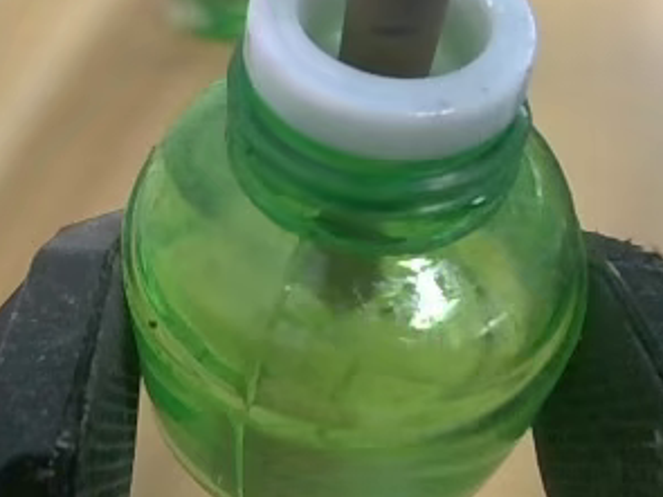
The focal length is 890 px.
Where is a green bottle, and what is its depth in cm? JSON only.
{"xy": [356, 275], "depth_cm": 6.7}
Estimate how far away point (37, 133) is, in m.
0.291
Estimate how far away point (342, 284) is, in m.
0.067
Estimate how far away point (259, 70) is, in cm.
6.4
